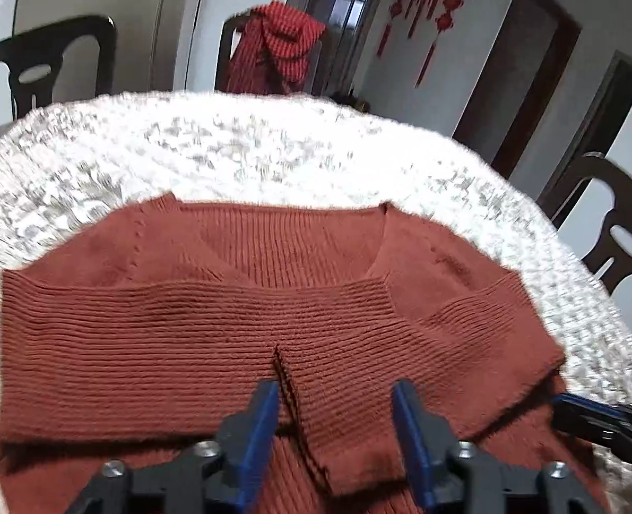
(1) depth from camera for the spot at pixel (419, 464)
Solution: Looks like 2.7 inches.
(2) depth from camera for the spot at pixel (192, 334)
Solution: Looks like 5.8 inches.
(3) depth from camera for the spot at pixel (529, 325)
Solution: Looks like 8.2 inches.
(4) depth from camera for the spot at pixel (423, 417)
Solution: Looks like 3.4 inches.
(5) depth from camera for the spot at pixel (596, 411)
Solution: Looks like 4.5 inches.
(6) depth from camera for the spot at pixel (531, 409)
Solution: Looks like 6.2 inches.
